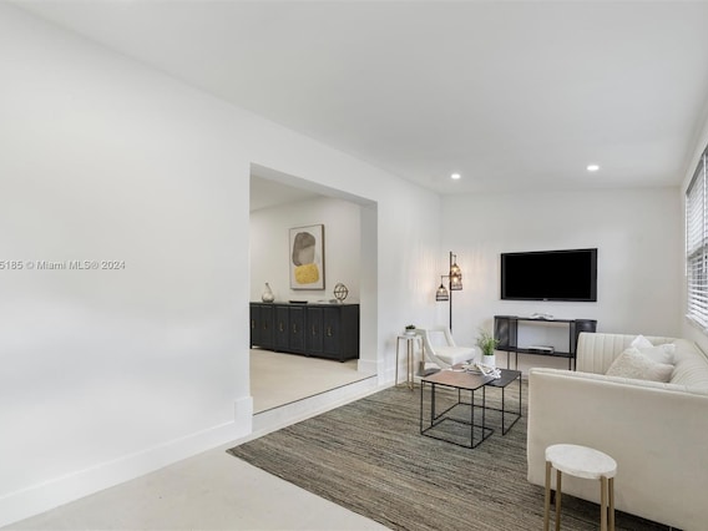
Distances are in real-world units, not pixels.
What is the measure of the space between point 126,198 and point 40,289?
712mm

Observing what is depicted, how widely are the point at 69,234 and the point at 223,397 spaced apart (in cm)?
155

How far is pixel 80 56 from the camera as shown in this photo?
247 centimetres

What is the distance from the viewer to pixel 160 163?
9.36 feet

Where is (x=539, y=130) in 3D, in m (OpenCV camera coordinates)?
(1.62, -1.18, 3.61)

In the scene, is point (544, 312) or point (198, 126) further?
point (544, 312)

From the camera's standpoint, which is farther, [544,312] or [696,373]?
[544,312]

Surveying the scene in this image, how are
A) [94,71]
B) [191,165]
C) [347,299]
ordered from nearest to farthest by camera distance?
[94,71], [191,165], [347,299]

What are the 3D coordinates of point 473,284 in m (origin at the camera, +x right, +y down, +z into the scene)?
(1.81, 0.29, 6.31)

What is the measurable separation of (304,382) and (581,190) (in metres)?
4.42

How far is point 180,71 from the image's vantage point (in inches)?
111

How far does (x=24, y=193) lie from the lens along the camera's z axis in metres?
2.26

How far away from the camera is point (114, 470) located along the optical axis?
2560 millimetres

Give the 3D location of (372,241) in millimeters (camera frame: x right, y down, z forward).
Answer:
(226, -299, 5141)

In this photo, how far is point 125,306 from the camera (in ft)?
8.70

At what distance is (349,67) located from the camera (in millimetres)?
2675

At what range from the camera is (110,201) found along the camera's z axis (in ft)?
8.52

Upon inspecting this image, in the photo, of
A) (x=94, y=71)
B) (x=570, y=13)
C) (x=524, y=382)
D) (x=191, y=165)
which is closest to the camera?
(x=570, y=13)

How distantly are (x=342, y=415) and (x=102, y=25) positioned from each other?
11.2ft

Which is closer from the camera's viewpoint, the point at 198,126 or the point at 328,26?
the point at 328,26

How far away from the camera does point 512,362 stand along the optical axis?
5961 millimetres

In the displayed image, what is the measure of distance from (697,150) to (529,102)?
187cm

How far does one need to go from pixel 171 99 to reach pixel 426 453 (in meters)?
3.10
